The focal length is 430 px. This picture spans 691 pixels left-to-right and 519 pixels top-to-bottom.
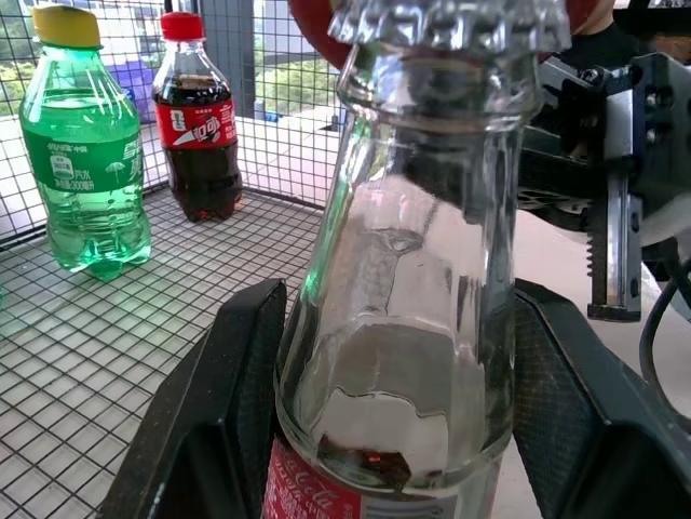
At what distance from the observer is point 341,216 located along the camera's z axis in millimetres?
76

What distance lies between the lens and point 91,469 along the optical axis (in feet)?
0.575

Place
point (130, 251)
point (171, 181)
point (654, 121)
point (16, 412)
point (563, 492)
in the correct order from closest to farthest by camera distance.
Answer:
point (563, 492), point (654, 121), point (16, 412), point (130, 251), point (171, 181)

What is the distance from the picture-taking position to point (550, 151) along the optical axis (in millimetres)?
132

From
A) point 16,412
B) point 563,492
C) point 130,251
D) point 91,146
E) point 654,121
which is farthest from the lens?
point 130,251

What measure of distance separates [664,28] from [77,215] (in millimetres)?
300

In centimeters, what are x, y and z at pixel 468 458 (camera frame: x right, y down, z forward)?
(2.1, 3.4, 7.4)

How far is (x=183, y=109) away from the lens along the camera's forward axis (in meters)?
0.311

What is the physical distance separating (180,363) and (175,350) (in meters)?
0.185

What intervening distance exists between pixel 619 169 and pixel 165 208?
0.363 meters

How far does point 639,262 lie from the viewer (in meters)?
0.122

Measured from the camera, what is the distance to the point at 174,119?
314 mm

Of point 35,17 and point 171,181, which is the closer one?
point 35,17

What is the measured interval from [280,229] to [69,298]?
163 millimetres

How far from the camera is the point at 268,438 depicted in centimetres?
7.7

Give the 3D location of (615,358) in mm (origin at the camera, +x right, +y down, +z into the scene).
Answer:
(41, 15, 64)

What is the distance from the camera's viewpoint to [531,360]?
2.95 inches

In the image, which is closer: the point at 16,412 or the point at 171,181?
the point at 16,412

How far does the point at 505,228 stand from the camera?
72mm

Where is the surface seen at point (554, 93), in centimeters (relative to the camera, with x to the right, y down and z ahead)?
(6.4, -5.2, 13.1)

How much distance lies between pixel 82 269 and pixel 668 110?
1.077ft

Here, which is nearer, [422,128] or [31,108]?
[422,128]
